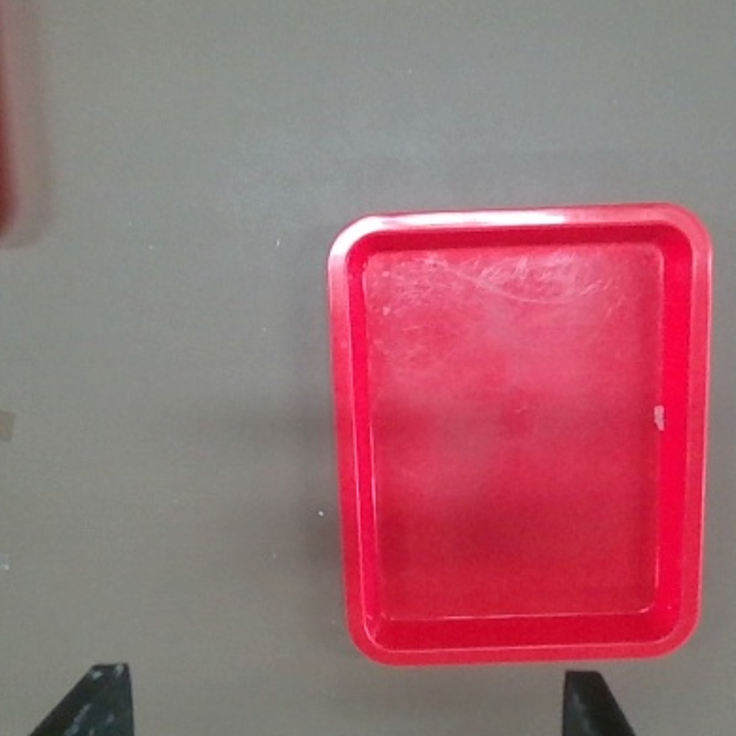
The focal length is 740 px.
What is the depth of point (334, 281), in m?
0.51
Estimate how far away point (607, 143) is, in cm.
51.5
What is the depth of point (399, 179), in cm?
52.2
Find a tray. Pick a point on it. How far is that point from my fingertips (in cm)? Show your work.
Where the fingertips would meet: at (354, 685), depth ≈ 16.4 cm
Tray: at (522, 349), depth ≈ 54.1 cm
Forward = object depth - fingertip depth = 54.1 - 16.4 = 37.7 cm
Right of the fingertips ≈ 9.9 cm
Down from the fingertips ≈ -11.0 cm
Straight-line distance = sqrt(forward^2 + right^2 + down^2) = sqrt(37.7^2 + 9.9^2 + (-11.0)^2) = 40.5 cm
